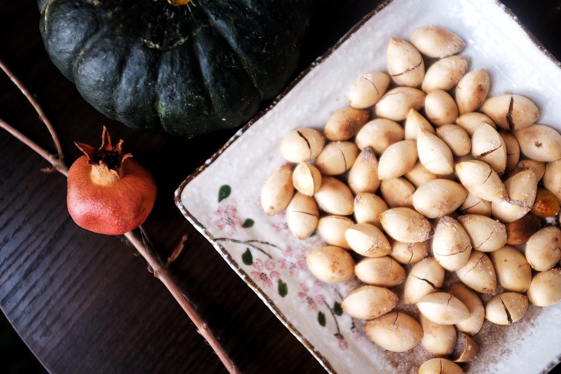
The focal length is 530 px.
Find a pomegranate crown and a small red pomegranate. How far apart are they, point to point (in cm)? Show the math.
Pomegranate crown: pixel (106, 154), depth ≈ 24.1 cm
Small red pomegranate: pixel (109, 189), depth ≈ 23.7 cm
Gap in the image plane ≈ 1.6 cm
Depth gap = 24.1 − 23.7 = 0.4 cm
Straight-line distance = √(gap in the image plane² + depth gap²) = √(1.6² + 0.4²) = 1.6 cm
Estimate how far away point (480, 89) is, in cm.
24.7
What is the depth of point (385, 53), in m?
0.26
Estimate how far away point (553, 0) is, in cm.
26.8
